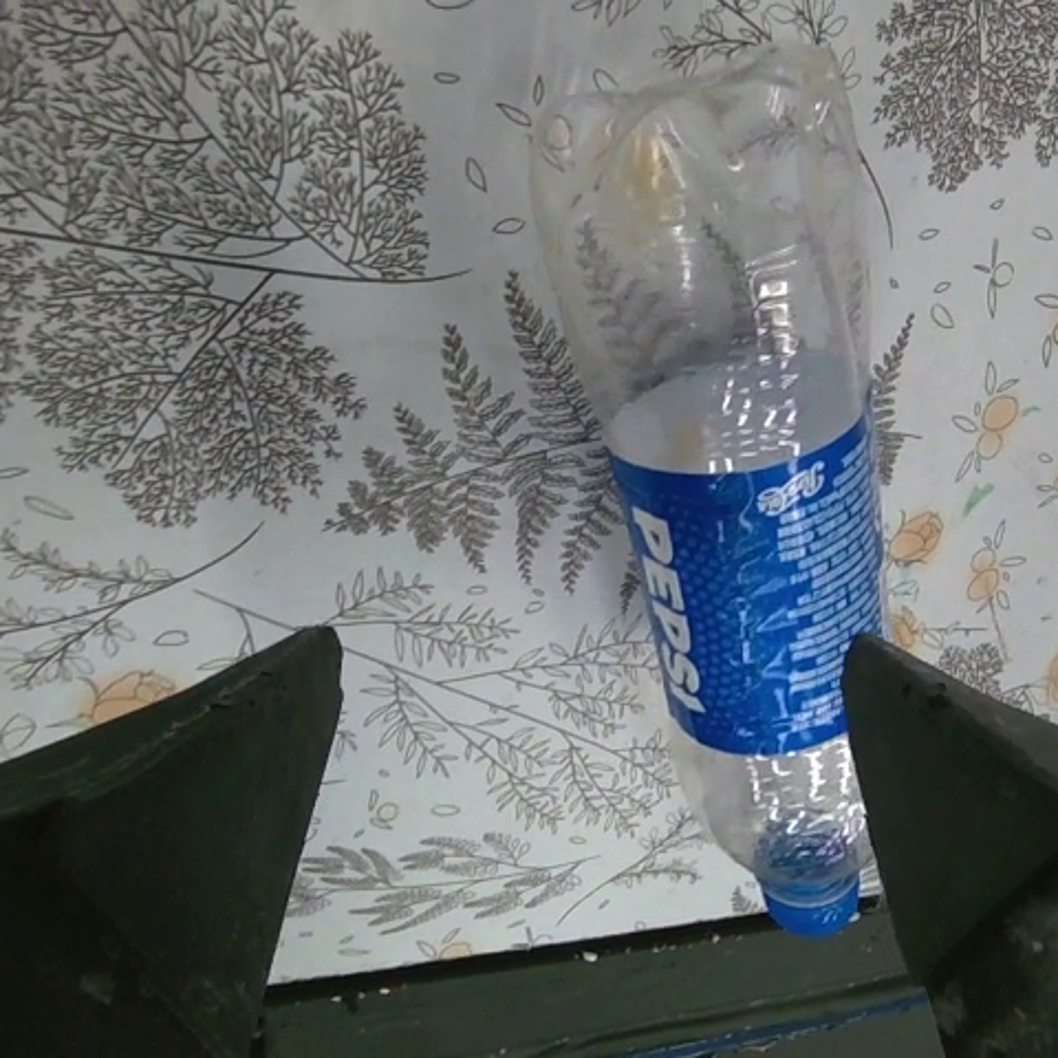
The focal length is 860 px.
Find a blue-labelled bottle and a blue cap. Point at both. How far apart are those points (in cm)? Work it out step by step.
Blue-labelled bottle: at (697, 199), depth ≈ 19.4 cm
Blue cap: at (805, 920), depth ≈ 25.1 cm
Difference across the image ≈ 19.3 cm
Depth difference = 25.1 - 19.4 = 5.7 cm
Distance = sqrt(difference across the image^2 + depth difference^2) = sqrt(19.3^2 + 5.7^2) = 20.1 cm
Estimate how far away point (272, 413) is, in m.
0.182
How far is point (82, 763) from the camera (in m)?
0.086
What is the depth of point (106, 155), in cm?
15.3
